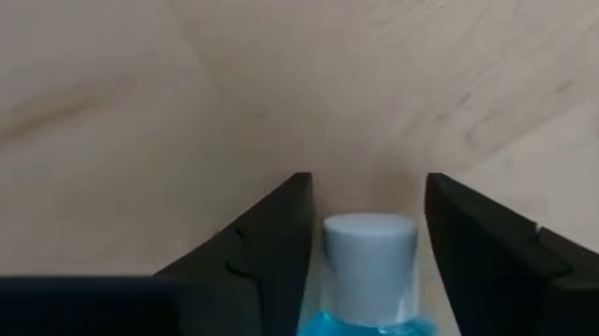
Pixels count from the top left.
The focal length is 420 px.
What's the distance to the small blue bottle at (x=362, y=271) from the camera position, in millimeters?

85 mm.

From the jaws, how far left or right is the small blue bottle at (x=362, y=271), in millimeters?

Left 3 mm.

How far is the small blue bottle at (x=362, y=271) displaced vertically from the end effector's aim, in the end effector frame, in millimeters?

Down 3 mm.

